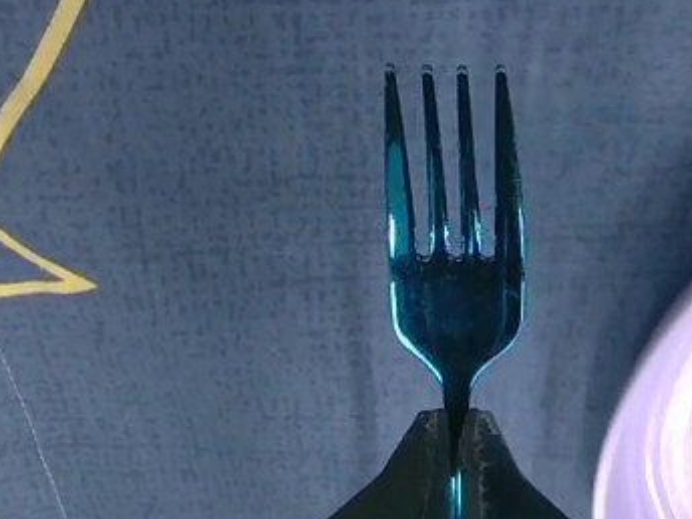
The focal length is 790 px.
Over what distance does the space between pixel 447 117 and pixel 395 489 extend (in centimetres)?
8.5

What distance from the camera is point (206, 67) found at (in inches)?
6.49

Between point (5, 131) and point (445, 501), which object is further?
point (5, 131)

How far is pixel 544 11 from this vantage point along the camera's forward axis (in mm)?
151

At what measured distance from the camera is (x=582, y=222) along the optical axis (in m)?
0.170

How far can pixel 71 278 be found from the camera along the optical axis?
19.1 cm

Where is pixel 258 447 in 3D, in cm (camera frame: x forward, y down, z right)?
(21.2, 5.1, -2.3)

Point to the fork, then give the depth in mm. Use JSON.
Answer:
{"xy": [457, 306], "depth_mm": 135}

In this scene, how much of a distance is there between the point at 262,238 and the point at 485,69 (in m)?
0.062

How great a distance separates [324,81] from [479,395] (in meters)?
0.086

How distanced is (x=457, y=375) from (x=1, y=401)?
134mm

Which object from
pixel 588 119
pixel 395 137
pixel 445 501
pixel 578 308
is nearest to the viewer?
pixel 445 501

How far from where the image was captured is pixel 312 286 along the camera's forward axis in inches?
7.33

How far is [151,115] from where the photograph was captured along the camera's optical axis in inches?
6.73

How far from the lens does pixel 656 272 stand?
0.174 metres

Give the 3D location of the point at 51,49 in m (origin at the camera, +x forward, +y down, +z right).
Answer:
(0.166, -0.041, -0.057)

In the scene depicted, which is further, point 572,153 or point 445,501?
point 572,153

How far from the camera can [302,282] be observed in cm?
18.6

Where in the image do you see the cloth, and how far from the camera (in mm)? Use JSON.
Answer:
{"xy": [202, 49], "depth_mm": 163}
